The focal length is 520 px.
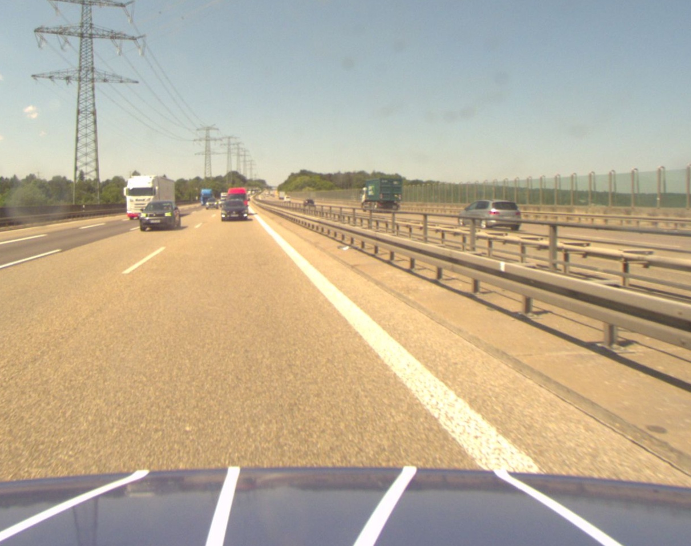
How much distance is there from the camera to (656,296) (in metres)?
9.89

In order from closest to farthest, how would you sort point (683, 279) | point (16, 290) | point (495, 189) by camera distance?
point (683, 279) → point (16, 290) → point (495, 189)

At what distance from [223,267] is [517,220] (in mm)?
16873

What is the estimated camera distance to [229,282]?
1036cm

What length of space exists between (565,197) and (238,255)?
3567 centimetres

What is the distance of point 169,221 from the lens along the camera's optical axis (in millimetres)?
25629

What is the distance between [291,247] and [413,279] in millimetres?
7748

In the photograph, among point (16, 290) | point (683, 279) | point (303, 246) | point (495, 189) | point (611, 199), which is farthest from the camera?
point (495, 189)

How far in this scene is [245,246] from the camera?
17.4 meters

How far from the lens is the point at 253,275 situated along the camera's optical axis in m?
11.1

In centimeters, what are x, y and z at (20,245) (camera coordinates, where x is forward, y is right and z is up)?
(1896, -1329, 100)

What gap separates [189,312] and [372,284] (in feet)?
11.7

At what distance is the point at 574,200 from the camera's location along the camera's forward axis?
42863 millimetres

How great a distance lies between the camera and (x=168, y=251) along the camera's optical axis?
15921 mm

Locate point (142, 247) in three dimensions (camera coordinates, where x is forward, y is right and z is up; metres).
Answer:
(17.52, -7.34, 0.85)

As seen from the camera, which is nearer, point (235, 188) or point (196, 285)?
point (196, 285)

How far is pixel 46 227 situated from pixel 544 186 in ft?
128

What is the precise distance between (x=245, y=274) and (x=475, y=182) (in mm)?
50182

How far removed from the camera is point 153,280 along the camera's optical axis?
10.4 meters

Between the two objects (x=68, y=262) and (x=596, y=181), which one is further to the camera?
(x=596, y=181)

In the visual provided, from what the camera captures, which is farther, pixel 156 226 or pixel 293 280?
pixel 156 226

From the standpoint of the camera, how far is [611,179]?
38.8m

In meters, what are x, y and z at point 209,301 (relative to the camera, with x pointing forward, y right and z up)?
(8.50, -2.33, -0.49)
